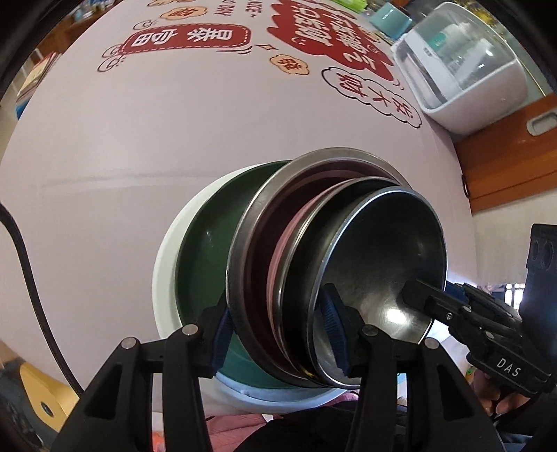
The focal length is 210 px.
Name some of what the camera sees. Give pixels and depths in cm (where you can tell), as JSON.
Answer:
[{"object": "wide steel plate", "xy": [257, 208], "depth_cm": 9.9}, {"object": "pink printed tablecloth", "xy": [139, 146], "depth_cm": 16.2}, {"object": "clear lid", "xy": [463, 70]}, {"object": "teal container", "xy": [389, 17]}, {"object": "dark green plate", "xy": [202, 257], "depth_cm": 13.1}, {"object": "white plate", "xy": [163, 264], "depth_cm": 13.6}]

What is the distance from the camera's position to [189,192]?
171mm

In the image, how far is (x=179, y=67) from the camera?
0.183 metres

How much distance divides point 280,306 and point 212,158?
151 mm

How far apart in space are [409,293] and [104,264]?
0.239 meters

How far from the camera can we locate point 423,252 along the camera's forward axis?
0.120 meters

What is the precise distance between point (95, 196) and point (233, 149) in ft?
0.467

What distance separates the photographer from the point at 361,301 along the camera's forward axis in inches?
5.04

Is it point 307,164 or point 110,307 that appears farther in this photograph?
point 110,307

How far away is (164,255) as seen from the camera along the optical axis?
138 mm

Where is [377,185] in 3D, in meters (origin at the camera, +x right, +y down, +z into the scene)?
(0.053, -0.027, 0.102)

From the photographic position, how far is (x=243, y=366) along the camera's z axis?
13.0 centimetres

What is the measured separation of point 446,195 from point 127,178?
456 millimetres

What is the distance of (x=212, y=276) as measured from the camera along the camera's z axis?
131 mm

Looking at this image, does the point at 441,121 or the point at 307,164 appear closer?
the point at 307,164

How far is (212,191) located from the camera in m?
0.154

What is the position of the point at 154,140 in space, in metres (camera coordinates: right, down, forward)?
(-0.118, -0.092, 0.167)

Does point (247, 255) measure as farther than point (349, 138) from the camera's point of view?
No
